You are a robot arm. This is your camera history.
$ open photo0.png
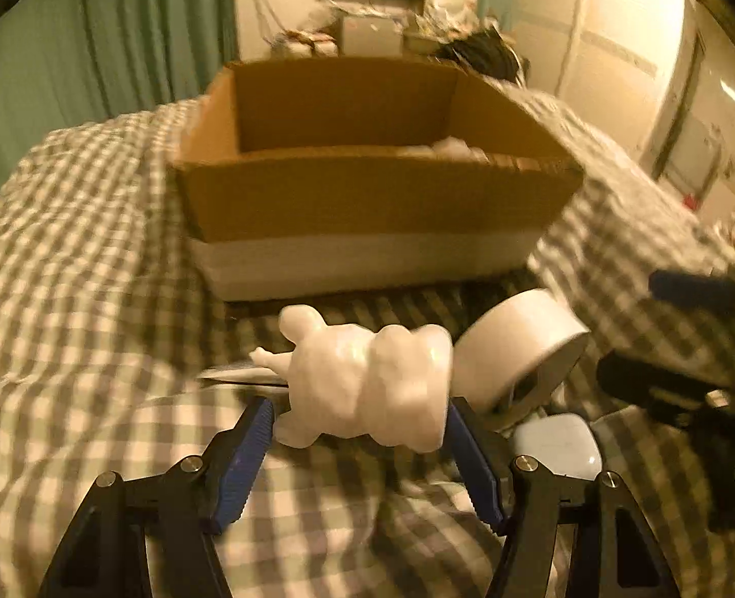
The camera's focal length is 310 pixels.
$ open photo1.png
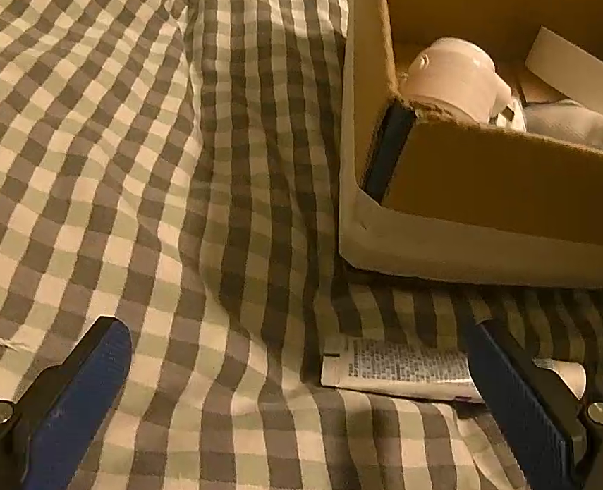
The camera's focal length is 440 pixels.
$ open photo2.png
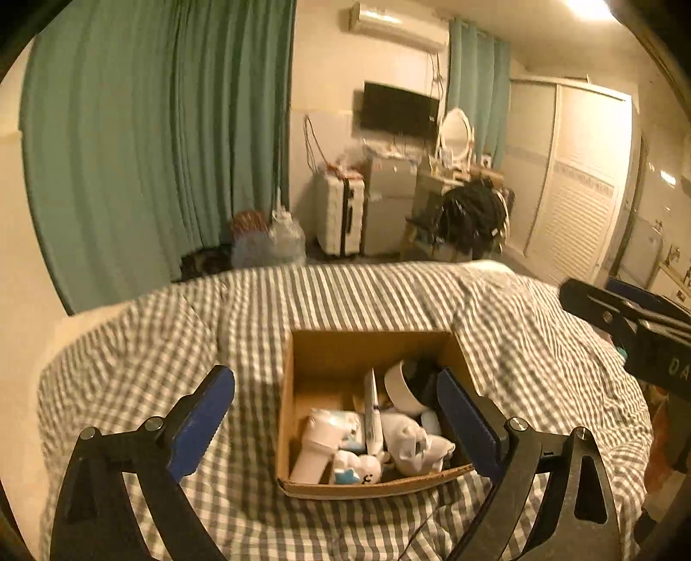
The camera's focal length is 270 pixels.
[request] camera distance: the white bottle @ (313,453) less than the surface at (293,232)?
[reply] Yep.
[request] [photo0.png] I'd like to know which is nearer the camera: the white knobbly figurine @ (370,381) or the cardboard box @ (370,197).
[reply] The white knobbly figurine.
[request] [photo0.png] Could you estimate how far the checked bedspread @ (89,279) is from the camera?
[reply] 143 millimetres.
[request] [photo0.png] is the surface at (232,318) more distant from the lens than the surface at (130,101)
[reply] Nope.
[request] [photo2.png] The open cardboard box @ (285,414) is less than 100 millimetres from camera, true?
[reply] Nope.
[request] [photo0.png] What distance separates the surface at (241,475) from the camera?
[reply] 73 millimetres.
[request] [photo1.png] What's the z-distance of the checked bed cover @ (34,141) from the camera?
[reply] 143 millimetres.
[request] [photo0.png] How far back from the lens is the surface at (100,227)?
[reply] 175 millimetres.
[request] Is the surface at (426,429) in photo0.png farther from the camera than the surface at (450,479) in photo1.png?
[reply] Nope.
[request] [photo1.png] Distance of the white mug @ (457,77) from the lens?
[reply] 169 millimetres.
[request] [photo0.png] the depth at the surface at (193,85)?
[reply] 1528 millimetres.
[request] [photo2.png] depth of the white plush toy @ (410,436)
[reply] 260 millimetres.
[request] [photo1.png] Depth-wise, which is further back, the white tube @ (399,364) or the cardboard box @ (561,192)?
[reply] The white tube.
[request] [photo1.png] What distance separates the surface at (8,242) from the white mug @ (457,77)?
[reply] 187 millimetres.
